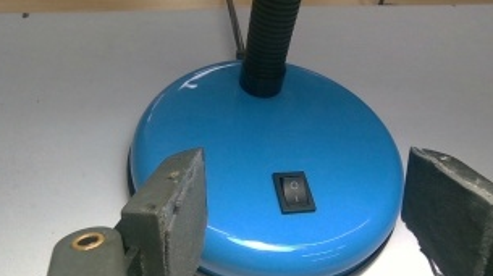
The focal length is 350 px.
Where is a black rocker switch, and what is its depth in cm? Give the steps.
Pixel: (291, 188)
Endpoints: (279, 196), (307, 188)
Span in pixels = √((307 − 279)² + (196 − 188)²) = 29 px
Real span ≈ 1.3 cm
Distance from the camera = focal length × real span / span in pixels = 350 × 1.3 / 29 = 15.7 cm
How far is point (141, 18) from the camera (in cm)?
26.3
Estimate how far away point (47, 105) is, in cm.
19.4
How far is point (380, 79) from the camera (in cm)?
26.4
